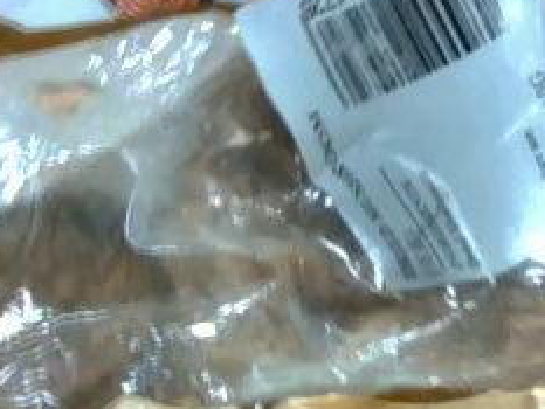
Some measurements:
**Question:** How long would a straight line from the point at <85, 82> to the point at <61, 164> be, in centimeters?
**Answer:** 1.7 centimeters

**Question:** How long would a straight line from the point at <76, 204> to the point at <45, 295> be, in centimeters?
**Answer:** 2.2 centimeters

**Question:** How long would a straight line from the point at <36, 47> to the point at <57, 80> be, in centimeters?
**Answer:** 0.5 centimeters

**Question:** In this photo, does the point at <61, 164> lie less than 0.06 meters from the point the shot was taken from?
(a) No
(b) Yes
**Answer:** a

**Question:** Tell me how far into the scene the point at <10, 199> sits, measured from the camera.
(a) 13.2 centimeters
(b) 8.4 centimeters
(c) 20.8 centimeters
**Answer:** a

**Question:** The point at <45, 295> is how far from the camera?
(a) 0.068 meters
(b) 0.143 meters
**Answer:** b

